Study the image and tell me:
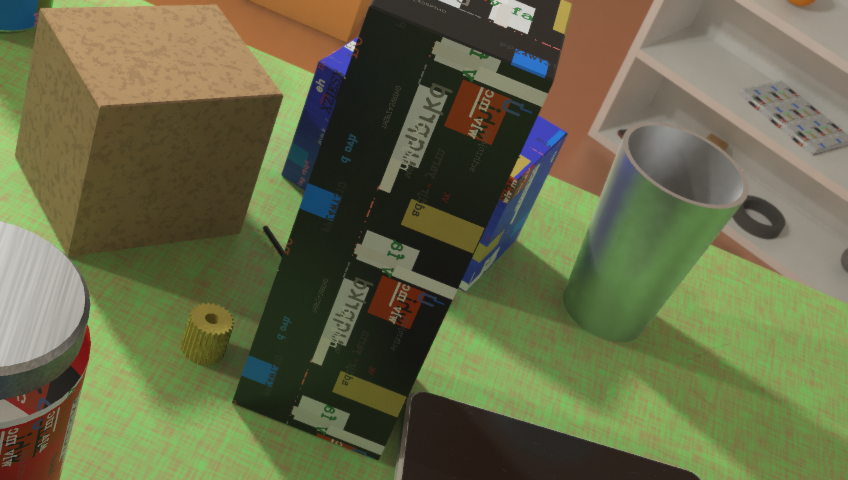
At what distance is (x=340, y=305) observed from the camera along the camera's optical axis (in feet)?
1.845

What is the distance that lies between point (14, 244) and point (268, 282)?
24.5 centimetres

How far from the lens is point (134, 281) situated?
2.128ft

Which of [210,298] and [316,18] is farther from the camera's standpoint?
[316,18]

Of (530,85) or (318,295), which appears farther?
(318,295)

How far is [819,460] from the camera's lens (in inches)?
28.14

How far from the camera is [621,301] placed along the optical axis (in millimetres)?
713

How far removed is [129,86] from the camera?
0.610 metres

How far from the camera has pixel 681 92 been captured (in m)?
2.792

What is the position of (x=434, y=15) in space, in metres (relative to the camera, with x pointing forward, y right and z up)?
(0.490, 0.004, 0.083)

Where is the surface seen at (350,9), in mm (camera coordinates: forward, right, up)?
(2623, -145, 455)

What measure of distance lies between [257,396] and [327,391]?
3.4 cm

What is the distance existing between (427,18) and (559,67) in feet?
7.985

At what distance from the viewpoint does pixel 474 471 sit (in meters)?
0.614

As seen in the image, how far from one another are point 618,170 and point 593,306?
8.2 centimetres

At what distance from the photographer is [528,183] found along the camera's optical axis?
70.8 centimetres

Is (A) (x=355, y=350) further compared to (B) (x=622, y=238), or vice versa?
(B) (x=622, y=238)
